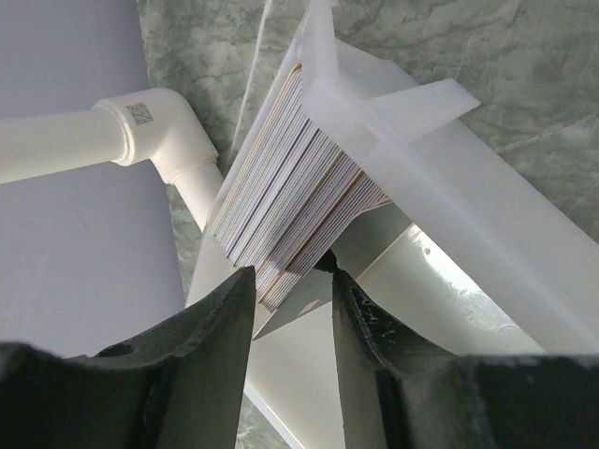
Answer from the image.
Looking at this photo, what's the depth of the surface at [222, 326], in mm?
Depth: 94 mm.
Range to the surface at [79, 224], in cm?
That's 25.2 cm.
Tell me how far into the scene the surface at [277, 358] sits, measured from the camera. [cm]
16.7 cm.
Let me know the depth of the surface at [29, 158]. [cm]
Estimated at 16.9 cm.
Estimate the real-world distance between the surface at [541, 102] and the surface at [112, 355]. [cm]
14.6 cm
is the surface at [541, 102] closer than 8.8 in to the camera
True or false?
true
